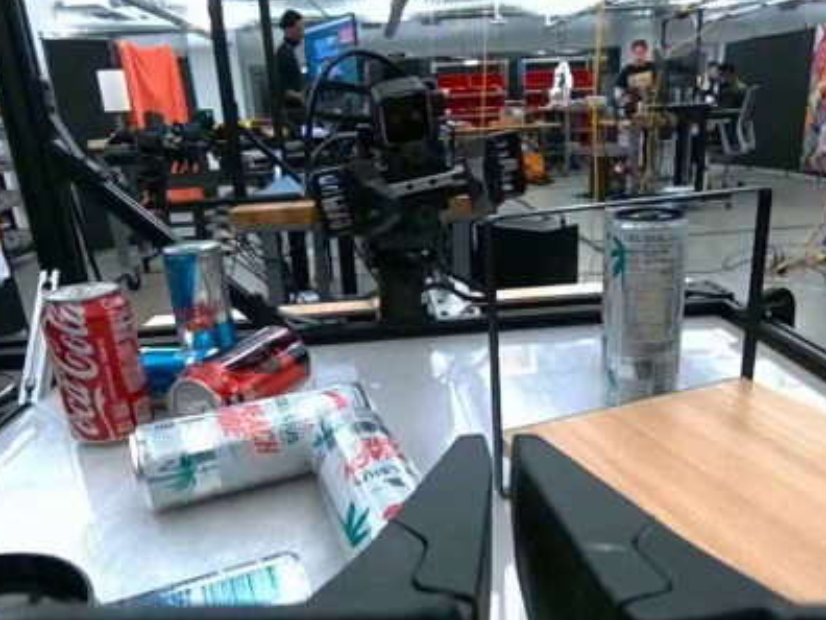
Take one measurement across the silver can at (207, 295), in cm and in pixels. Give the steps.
Actual span ≈ 5.0 cm
Endpoints: (171, 301), (227, 292)
Span in pixels = √((227 - 171)² + (301 - 292)²) = 57 px
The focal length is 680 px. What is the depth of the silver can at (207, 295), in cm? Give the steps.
Distance from the camera = focal length × actual span / span in pixels = 680 × 5.0 / 57 = 59.6 cm
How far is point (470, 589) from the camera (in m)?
0.06
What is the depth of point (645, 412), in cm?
43.1
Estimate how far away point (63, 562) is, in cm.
36.2
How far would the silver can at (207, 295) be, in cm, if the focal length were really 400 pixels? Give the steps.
Distance from the camera = focal length × actual span / span in pixels = 400 × 5.0 / 57 = 35.1 cm
